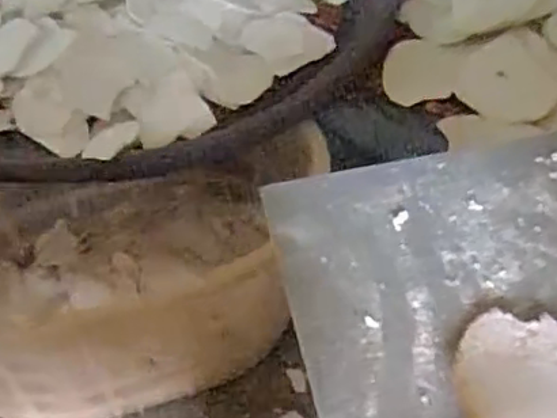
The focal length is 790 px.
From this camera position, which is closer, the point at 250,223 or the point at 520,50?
the point at 520,50

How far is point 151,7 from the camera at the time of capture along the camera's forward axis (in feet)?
4.108

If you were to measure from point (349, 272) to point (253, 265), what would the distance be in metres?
0.385

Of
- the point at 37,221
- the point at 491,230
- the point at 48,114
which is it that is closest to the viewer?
the point at 491,230

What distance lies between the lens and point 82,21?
123.6 centimetres

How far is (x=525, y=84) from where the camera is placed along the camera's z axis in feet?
3.421

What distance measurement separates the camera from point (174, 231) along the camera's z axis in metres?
1.284

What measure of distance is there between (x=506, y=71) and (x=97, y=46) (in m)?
0.611

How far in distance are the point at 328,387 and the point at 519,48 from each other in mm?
746

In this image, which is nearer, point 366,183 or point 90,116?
point 366,183

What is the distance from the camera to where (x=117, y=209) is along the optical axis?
4.270 ft

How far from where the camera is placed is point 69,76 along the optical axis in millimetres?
1177

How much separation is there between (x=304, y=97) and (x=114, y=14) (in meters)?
0.353

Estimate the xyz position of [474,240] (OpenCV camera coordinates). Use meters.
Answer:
(0.131, 0.021, 0.523)

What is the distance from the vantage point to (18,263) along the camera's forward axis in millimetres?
1306

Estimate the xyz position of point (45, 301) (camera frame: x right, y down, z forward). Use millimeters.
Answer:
(-350, 139, 1203)

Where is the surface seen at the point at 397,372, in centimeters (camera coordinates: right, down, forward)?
(6.9, 9.4, 45.7)

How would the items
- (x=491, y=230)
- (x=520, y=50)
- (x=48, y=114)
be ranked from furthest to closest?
(x=48, y=114), (x=520, y=50), (x=491, y=230)

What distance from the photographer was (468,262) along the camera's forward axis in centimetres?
51.3

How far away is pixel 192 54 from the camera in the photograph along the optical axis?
1192 millimetres

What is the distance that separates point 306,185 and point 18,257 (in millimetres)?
840

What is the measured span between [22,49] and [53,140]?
19.8cm

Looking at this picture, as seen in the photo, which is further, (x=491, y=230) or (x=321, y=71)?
(x=321, y=71)
